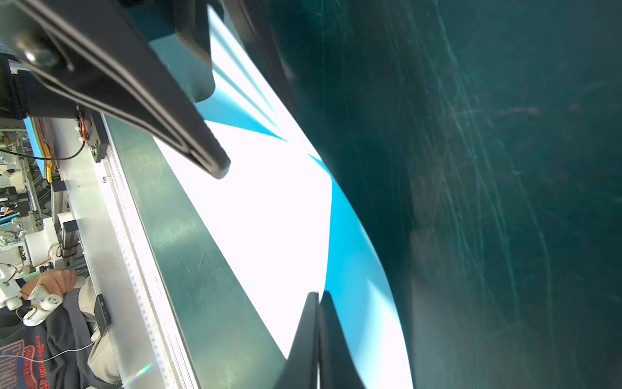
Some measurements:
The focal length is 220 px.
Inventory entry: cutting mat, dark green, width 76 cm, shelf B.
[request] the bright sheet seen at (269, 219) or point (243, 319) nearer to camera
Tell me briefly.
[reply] Should be the bright sheet seen at (269, 219).
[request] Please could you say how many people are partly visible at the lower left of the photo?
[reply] One
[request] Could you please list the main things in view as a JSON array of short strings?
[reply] ["black gripper parts", "bright white and blue sheet", "dark green scratched surface", "pale metallic table edge", "partly visible person", "cluttered background"]
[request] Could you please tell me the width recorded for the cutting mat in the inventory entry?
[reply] 76 cm
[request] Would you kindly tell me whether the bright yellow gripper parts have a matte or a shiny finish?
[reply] The gripper parts are black, not yellow.
